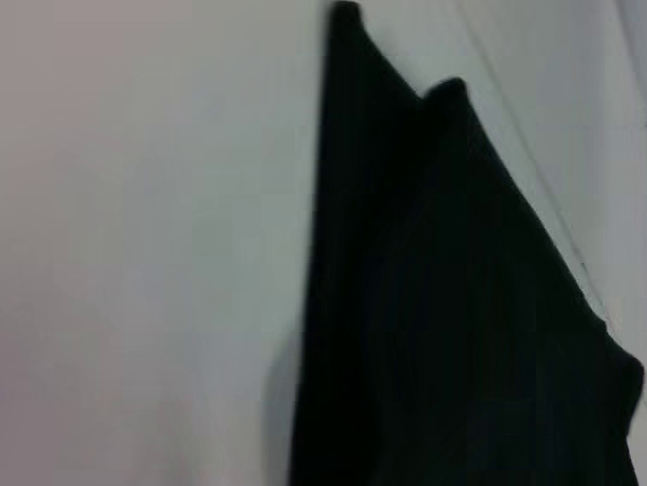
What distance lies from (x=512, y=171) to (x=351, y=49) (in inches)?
9.57

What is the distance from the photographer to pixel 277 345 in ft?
0.724

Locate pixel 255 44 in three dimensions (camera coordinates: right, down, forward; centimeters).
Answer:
(-2.4, -7.0, 23.5)

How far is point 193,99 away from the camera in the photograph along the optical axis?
20.3cm

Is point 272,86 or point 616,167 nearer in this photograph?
point 272,86

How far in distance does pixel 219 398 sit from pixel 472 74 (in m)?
0.317

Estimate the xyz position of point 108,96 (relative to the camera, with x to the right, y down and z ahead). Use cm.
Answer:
(-5.7, -3.9, 17.5)

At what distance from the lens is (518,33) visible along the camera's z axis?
546 millimetres

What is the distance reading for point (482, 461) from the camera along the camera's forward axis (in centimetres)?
34.5

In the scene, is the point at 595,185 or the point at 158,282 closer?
the point at 158,282

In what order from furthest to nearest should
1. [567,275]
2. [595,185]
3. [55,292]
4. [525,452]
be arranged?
[595,185] > [567,275] > [525,452] > [55,292]

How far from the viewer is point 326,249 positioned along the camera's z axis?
0.817 feet

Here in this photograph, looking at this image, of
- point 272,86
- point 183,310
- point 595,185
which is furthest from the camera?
point 595,185

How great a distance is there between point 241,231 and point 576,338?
1.368 feet

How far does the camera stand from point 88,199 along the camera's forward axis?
16.4 cm

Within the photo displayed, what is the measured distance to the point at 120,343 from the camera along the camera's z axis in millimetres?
166

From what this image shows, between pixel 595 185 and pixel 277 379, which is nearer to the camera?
pixel 277 379

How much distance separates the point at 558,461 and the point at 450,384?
0.198 m

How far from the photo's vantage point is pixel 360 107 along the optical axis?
28.4 cm

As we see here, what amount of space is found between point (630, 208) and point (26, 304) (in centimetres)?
95.4

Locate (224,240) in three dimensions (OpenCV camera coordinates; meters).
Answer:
(-0.031, -0.001, 0.205)

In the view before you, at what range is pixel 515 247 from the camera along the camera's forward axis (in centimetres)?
43.7

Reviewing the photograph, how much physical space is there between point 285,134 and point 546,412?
310 millimetres
